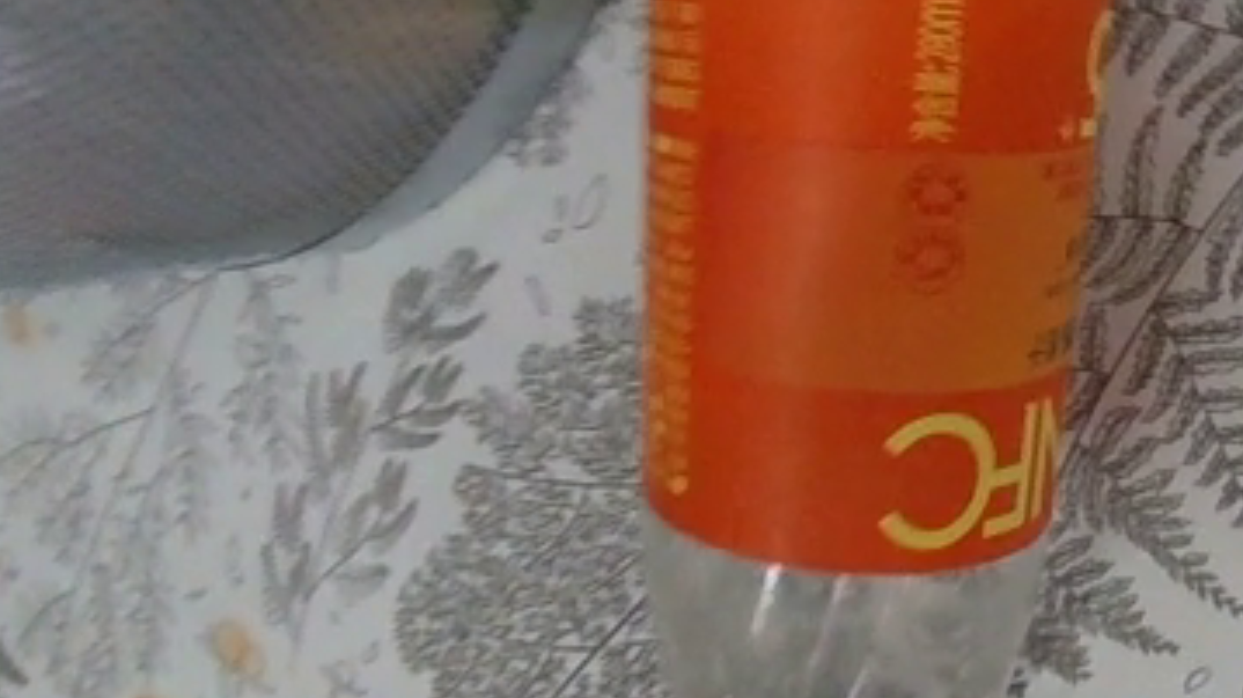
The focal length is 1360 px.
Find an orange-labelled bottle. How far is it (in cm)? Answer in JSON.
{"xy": [859, 300], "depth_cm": 15.3}
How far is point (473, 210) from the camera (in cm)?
25.4
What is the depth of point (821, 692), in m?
0.177
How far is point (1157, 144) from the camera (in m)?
0.192
